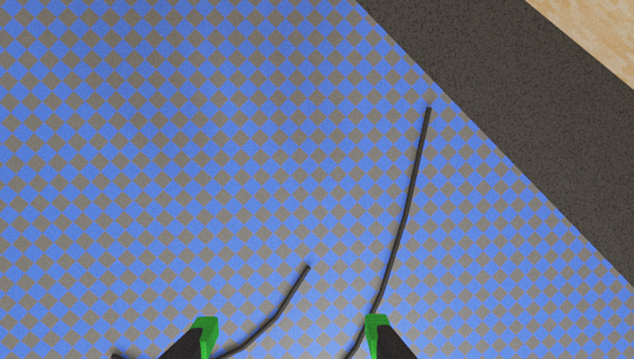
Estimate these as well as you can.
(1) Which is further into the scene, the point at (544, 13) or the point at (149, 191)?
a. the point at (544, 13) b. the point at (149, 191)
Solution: a. the point at (544, 13)
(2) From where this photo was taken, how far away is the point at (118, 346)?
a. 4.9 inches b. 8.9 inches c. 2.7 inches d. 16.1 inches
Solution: b. 8.9 inches
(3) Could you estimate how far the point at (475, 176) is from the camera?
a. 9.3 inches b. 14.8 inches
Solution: a. 9.3 inches
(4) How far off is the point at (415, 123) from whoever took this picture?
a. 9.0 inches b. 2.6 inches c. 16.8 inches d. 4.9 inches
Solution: a. 9.0 inches
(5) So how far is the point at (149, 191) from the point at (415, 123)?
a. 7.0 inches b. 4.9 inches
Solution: a. 7.0 inches
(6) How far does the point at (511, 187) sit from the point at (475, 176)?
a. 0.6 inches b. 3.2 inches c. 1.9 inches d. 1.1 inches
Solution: d. 1.1 inches
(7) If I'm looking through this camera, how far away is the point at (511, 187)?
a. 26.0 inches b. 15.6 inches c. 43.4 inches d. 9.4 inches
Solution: d. 9.4 inches
